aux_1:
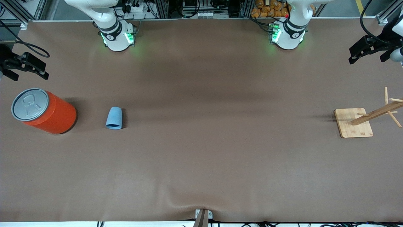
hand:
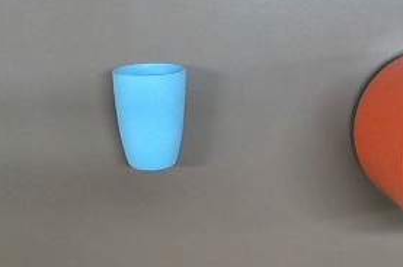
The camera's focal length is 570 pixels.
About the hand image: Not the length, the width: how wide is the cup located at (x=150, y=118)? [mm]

I'd say 74 millimeters.

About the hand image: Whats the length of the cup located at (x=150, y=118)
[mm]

My estimate is 122 millimeters.

